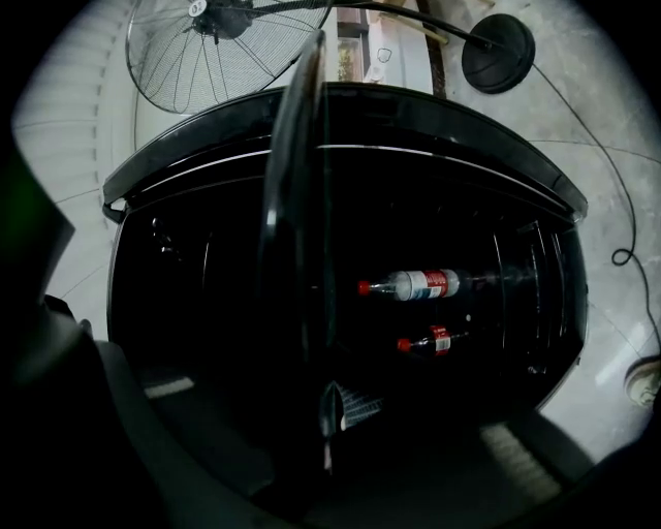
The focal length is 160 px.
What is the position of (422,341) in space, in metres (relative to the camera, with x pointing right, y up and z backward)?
(0.166, -0.152, -0.247)

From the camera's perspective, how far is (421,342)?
9.70 inches

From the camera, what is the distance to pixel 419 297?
11.81 inches

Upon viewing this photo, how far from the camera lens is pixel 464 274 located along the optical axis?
309mm

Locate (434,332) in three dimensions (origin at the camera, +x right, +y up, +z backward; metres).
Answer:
(0.190, -0.137, -0.249)

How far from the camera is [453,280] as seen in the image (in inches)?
11.74

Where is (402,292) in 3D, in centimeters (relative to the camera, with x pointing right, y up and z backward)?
(14.2, -6.9, -30.3)

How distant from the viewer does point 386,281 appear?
0.31 metres

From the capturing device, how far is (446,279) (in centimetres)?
29.9

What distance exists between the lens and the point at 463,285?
303 millimetres

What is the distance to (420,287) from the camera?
0.964 ft

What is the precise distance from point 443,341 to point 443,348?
0.01 m

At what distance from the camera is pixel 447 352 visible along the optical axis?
0.23m
